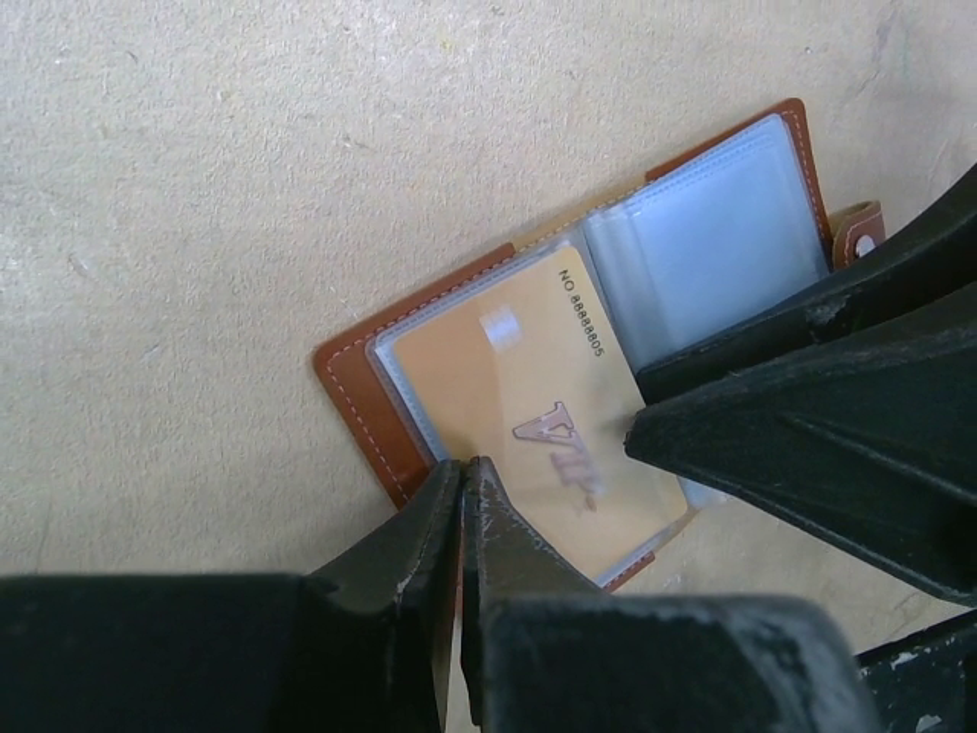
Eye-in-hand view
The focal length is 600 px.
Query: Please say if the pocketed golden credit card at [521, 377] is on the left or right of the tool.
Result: right
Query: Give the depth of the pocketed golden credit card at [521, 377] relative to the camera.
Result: 15.2 centimeters
